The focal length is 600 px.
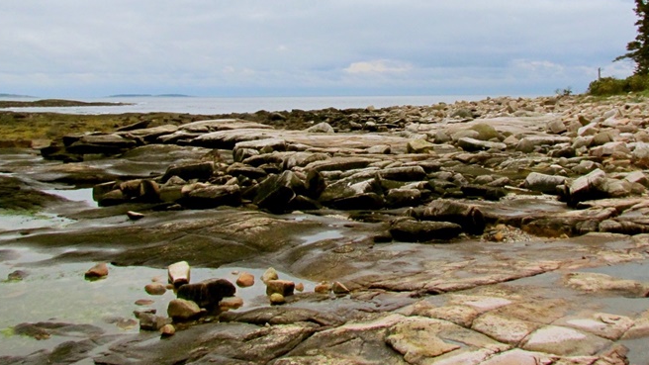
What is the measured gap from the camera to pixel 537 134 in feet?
57.3

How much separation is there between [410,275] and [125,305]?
2577 millimetres

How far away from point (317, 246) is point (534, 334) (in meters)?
3.71

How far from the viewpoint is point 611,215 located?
23.8 feet

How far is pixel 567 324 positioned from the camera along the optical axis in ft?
13.0

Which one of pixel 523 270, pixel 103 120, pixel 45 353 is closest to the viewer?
pixel 45 353

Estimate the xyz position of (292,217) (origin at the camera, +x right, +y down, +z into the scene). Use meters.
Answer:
(-0.48, 0.53, 9.22)

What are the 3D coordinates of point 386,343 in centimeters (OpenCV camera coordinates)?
(41, 105, 389)

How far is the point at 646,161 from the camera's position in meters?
11.8

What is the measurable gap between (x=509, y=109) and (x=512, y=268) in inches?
1185

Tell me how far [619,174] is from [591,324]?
6.55m

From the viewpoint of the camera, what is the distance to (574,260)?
5.76 metres

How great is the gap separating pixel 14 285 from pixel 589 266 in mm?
5617

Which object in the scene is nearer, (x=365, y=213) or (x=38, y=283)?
(x=38, y=283)

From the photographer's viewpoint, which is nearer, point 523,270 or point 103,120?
point 523,270

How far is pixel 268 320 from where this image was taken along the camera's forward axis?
4.66m

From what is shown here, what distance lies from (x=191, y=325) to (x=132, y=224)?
4.71m

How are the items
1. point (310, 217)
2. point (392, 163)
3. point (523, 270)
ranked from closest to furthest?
1. point (523, 270)
2. point (310, 217)
3. point (392, 163)

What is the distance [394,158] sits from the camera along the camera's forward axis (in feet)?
46.2

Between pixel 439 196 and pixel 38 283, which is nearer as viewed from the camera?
pixel 38 283

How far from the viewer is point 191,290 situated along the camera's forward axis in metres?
5.37

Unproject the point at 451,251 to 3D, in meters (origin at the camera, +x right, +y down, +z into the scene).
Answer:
(1.42, 0.77, 6.57)

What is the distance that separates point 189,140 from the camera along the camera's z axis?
72.5 ft
